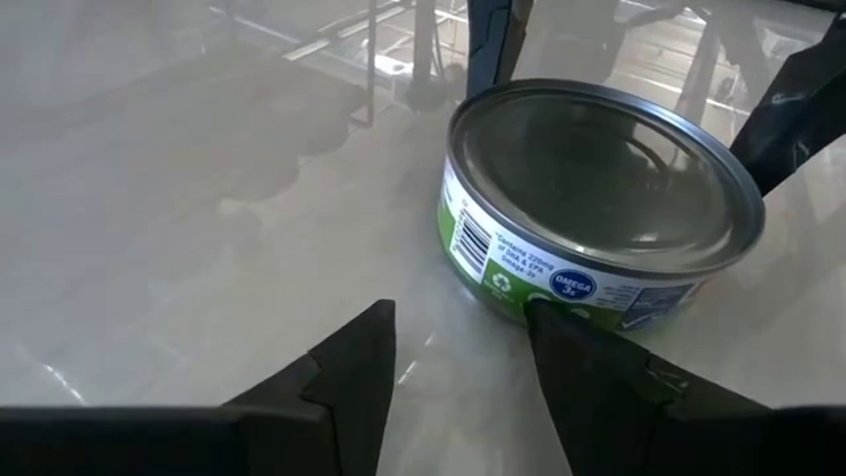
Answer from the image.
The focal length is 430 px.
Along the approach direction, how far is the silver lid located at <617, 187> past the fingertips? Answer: 0.6 centimetres.
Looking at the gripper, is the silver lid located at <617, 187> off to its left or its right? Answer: Right.
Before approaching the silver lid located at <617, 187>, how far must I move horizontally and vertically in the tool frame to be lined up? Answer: Right: 3.7 centimetres; up: 3.3 centimetres.
